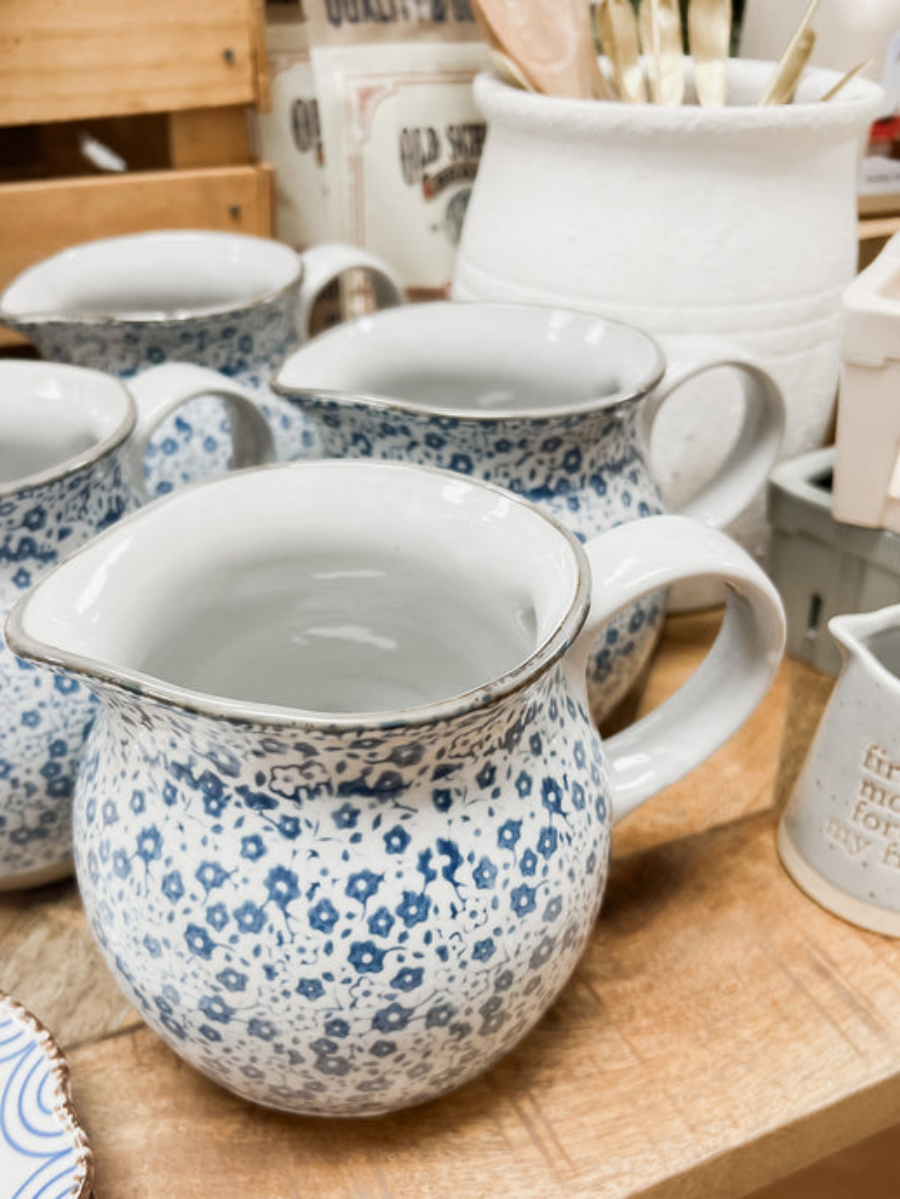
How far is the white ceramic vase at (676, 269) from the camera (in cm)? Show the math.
Edge pixels: (670, 107), (670, 502)
Real size ≈ 19.8 cm
Size in pixels = 502 − 107 = 395 px
Focal length ≈ 1270 px
Depth = focal length × real size ÷ size in pixels = 1270 × 19.8 ÷ 395 = 63.7 cm
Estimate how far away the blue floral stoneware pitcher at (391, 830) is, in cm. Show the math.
Edge pixels: (5, 641), (782, 641)
Real size ≈ 24.6 cm
Size in pixels = 782 − 5 = 777 px
Depth = focal length × real size ÷ size in pixels = 1270 × 24.6 ÷ 777 = 40.2 cm
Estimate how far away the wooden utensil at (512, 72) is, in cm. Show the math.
Edge pixels: (491, 48), (535, 92)
Real size ≈ 3.4 cm
Size in pixels = √((535 − 491)² + (92 − 48)²) = 62 px
Depth = focal length × real size ÷ size in pixels = 1270 × 3.4 ÷ 62 = 69.6 cm
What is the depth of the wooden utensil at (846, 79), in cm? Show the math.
Edge pixels: (821, 102), (865, 61)
Real size ≈ 3.1 cm
Size in pixels = √((865 − 821)² + (102 − 61)²) = 60 px
Depth = focal length × real size ÷ size in pixels = 1270 × 3.1 ÷ 60 = 65.6 cm
